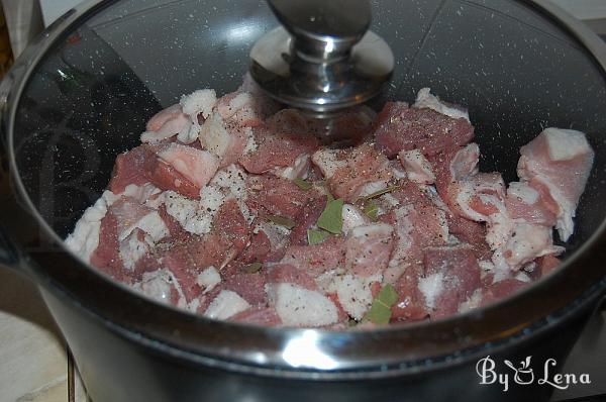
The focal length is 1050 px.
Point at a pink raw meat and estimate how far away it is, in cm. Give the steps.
Location: (559, 170)
Opposite edges: (551, 128), (570, 235)
Span in pixels = √((570 − 551)² + (235 − 128)²) = 109 px
Physical span ≈ 5.0 cm
Distance = focal length × physical span / span in pixels = 1050 × 5.0 / 109 = 48.2 cm
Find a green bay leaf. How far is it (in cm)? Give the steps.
Location: (382, 305)
Opposite edges: (374, 322), (392, 285)
Span in pixels = √((392 − 374)² + (322 − 285)²) = 41 px
Physical span ≈ 1.8 cm
Distance = focal length × physical span / span in pixels = 1050 × 1.8 / 41 = 46.1 cm
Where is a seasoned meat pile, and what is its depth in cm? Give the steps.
Location: (328, 211)
Opposite edges: (78, 223), (575, 207)
Span in pixels = √((575 − 78)² + (223 − 207)²) = 497 px
Physical span ≈ 23.2 cm
Distance = focal length × physical span / span in pixels = 1050 × 23.2 / 497 = 49.0 cm
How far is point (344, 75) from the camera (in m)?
0.43
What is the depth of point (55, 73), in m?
0.48
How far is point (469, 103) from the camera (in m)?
0.53
